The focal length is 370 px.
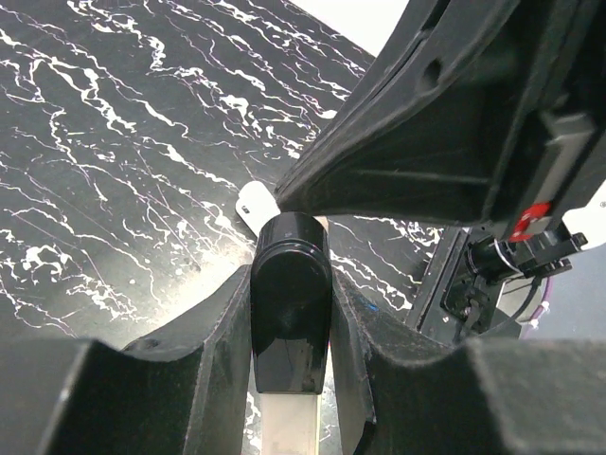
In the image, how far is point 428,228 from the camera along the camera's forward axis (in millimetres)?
528

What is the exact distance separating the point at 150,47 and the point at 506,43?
55.6cm

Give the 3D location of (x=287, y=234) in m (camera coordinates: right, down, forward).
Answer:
(-0.003, 0.001, 0.124)

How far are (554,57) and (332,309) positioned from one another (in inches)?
3.57

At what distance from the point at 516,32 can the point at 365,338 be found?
82 mm

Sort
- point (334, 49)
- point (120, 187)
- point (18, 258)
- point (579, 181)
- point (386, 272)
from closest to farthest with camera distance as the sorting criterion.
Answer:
1. point (579, 181)
2. point (18, 258)
3. point (120, 187)
4. point (386, 272)
5. point (334, 49)

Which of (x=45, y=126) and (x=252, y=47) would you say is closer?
(x=45, y=126)

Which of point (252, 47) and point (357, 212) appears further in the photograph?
point (252, 47)

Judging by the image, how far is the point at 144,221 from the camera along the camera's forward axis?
1.398 feet

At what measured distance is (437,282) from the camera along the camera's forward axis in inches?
19.46

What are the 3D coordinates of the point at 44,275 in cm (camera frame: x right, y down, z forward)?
(-25.8, 4.6, 37.6)

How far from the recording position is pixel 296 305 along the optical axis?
12.3 cm

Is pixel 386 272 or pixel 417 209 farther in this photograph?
pixel 386 272

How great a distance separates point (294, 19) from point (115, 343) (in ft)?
1.893

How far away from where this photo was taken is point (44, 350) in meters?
0.035

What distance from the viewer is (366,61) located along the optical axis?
64.1 cm

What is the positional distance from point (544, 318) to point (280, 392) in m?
0.522

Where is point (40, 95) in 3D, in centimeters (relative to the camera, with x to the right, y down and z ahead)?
(-31.9, -16.8, 45.6)

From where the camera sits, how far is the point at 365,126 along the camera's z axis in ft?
0.393

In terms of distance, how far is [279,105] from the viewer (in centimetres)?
54.9

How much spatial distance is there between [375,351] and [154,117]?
49.2 cm

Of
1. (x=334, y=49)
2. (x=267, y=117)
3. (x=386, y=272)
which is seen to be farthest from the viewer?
(x=334, y=49)

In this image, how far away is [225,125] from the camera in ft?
1.671
